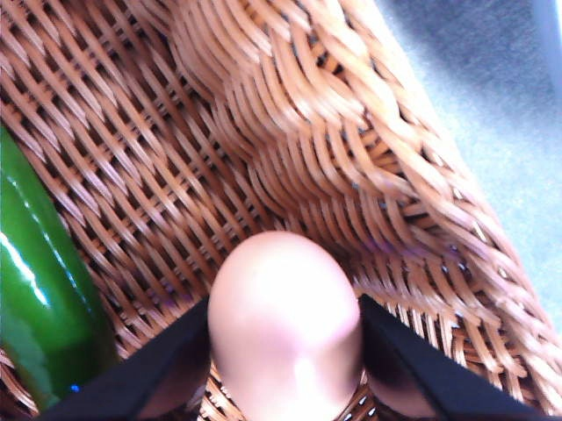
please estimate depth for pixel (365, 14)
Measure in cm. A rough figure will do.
8
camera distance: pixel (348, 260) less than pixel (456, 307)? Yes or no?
No.
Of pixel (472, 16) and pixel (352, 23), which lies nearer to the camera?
pixel (352, 23)
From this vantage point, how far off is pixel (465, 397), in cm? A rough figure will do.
7
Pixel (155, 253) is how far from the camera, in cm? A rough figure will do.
13
